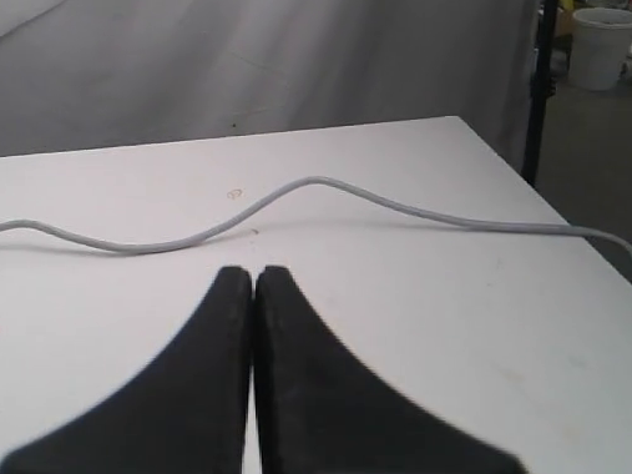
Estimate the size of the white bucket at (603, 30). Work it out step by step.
Physical size ≈ 37.6 cm
Edges: (601, 89), (608, 9)
Size in pixels = √((608 − 601)² + (89 − 9)²) = 80 px
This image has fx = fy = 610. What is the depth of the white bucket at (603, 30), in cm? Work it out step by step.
Depth = focal length × physical size ÷ size in pixels = 610 × 37.6 ÷ 80 = 286.7 cm
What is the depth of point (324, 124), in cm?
104.4
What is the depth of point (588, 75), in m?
2.82
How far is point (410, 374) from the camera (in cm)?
39.1
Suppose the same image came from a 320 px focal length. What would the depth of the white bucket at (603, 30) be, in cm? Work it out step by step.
Depth = focal length × physical size ÷ size in pixels = 320 × 37.6 ÷ 80 = 150.4 cm
